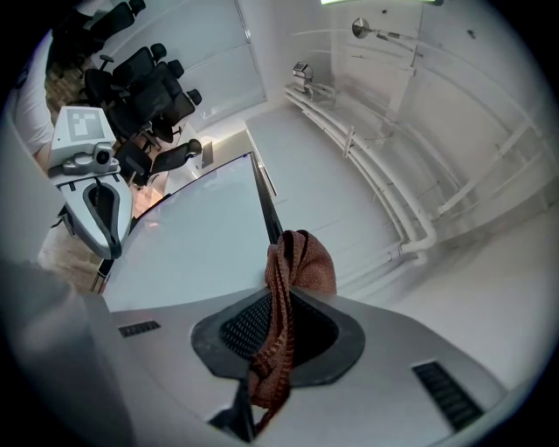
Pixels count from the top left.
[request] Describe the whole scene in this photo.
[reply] A fisheye view shows a room with white walls and pipes running along one of them. A reddish-brown fabric item is held at the gripper near the bottom center, in front of a pale, flat surface. Several black office chairs and a grey and white device with a black-and-white square marker appear on the left.
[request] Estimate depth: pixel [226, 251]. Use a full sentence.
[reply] Looking through the camera, pixel [226, 251] is about 191mm away.
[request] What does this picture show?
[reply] It shows a wide-angle view from a gripper holding a brown piece of fabric in a white-walled room with black office chairs.
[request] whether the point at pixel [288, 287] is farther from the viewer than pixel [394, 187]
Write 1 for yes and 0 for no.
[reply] 0
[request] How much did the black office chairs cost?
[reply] I can't tell their price from the photo.
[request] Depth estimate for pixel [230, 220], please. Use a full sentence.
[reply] Seen from the camera, pixel [230, 220] lies at a depth of 245mm.
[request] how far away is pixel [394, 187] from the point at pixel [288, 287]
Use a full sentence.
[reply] As the crow flies, the point at pixel [288, 287] to pixel [394, 187] is 1606mm.
